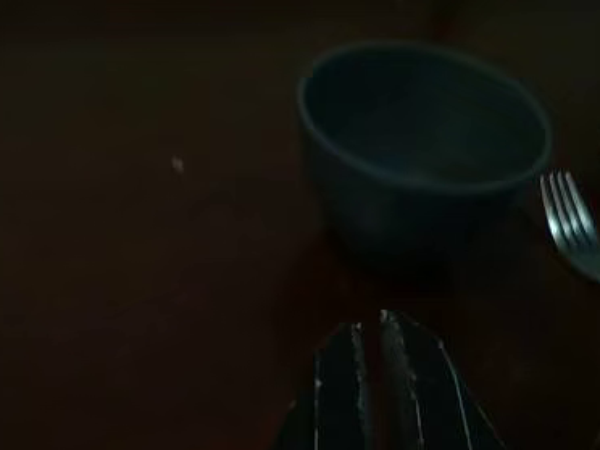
the spot at (487, 257) distance from lens: 12 in.
nearest pick (the spot at (460, 65), the spot at (33, 420)): The spot at (33, 420).
measured depth of the spot at (181, 254): 11 in.
the spot at (555, 86) depth (from camera): 17 in.
the spot at (207, 357) range from camera: 10 in.
the spot at (402, 304) camera depth: 11 in.
the spot at (207, 357) distance from the spot at (555, 86): 12 in.
